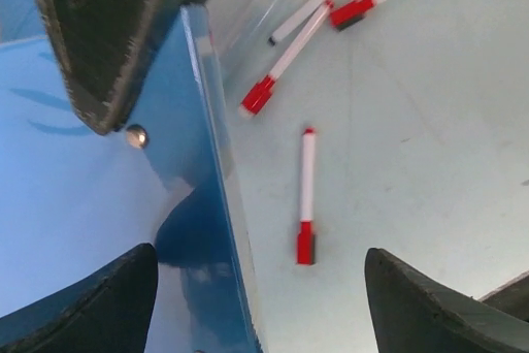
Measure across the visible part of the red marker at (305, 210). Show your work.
Physical span ≈ 10.3 cm
Endpoints: (305, 130), (305, 264)
Span in the image = 264 - 130 = 134 px
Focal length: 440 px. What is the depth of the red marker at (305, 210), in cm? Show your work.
Distance from the camera = focal length · physical span / span in the image = 440 · 10.3 / 134 = 33.8 cm
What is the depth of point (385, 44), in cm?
31.9
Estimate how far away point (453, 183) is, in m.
0.30
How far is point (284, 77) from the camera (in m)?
0.36
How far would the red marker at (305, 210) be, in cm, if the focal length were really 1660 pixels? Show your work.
Distance from the camera = focal length · physical span / span in the image = 1660 · 10.3 / 134 = 127.6 cm
